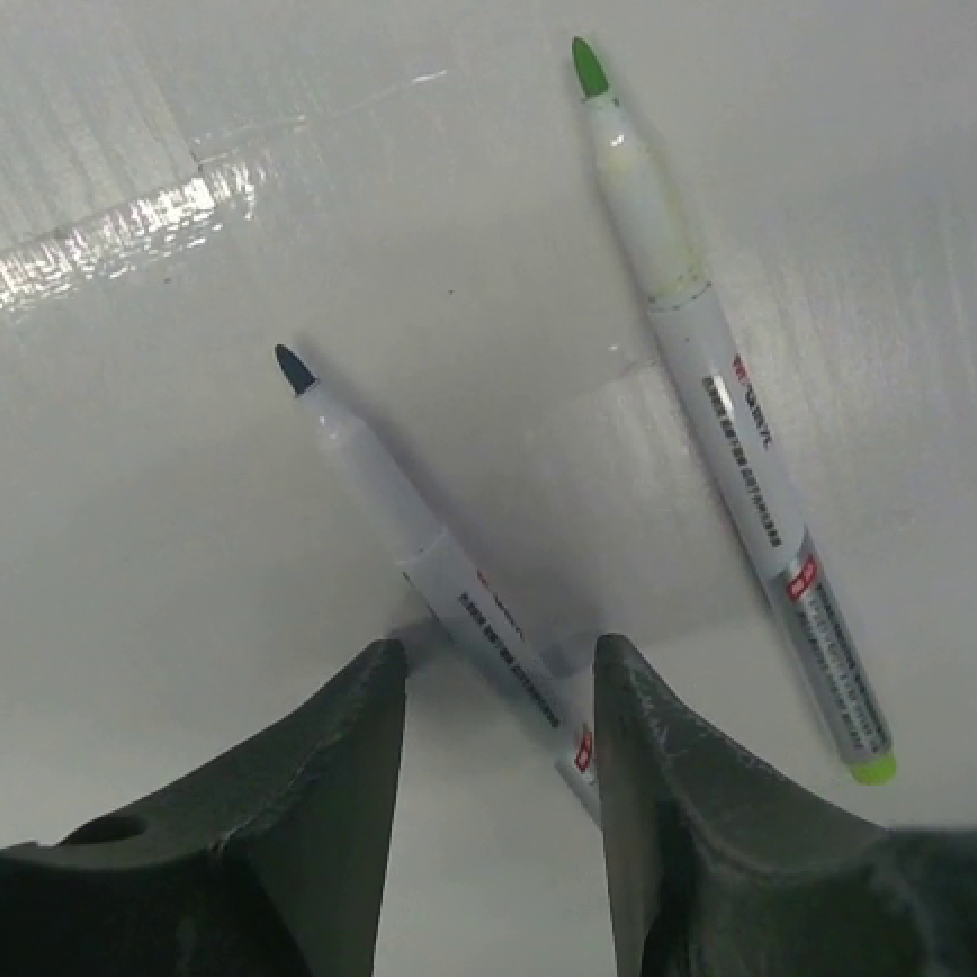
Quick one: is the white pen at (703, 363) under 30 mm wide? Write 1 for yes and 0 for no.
1
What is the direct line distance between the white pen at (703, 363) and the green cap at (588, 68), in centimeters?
4.2 cm or so.
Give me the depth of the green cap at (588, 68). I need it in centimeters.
Close to 11.1 cm.
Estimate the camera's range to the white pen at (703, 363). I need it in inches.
Somewhere near 4.9 in.
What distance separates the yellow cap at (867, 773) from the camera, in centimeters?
It's roughly 16.1 cm from the lens.
